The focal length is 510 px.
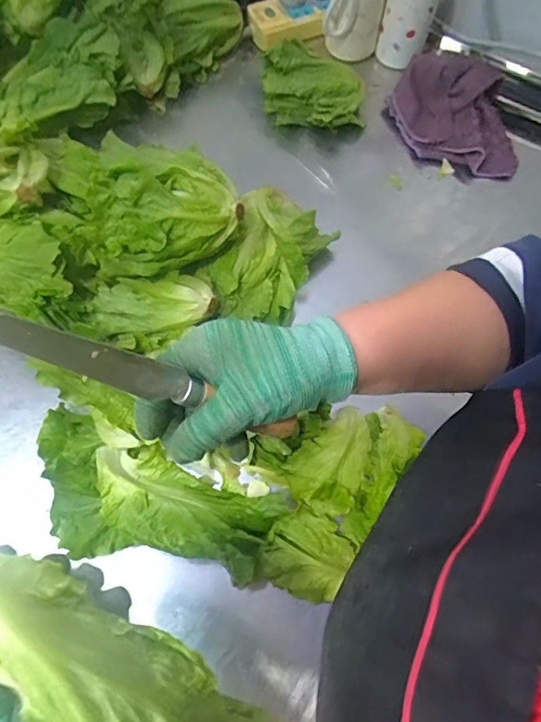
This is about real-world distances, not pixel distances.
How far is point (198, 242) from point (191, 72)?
1.216 ft

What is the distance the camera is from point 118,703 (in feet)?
0.667

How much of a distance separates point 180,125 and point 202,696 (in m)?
0.735

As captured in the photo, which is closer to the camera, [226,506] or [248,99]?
[226,506]

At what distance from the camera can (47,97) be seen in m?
0.617

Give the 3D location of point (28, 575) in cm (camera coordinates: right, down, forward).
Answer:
(-11.6, 10.3, 24.3)

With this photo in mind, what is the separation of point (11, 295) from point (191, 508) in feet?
1.012

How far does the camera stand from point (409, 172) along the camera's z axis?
2.217ft

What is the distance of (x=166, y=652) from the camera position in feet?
0.774

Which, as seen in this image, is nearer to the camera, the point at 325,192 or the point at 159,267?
the point at 159,267

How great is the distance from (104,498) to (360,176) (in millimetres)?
507

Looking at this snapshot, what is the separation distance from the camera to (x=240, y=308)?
1.741 feet

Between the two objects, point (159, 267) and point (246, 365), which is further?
point (159, 267)

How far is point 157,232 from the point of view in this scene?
1.578ft

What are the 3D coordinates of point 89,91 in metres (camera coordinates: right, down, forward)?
(-0.220, -0.327, 0.614)

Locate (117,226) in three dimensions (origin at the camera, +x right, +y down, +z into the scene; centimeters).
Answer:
(-14.9, -13.0, 49.2)

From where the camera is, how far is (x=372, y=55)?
0.752 meters

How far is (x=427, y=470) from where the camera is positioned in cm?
30.4

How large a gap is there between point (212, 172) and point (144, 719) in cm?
44.8

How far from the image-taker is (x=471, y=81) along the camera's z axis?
0.666 metres

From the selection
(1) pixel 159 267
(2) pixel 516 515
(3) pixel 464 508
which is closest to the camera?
(2) pixel 516 515

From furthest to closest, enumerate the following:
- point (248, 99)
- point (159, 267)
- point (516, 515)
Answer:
point (248, 99) → point (159, 267) → point (516, 515)
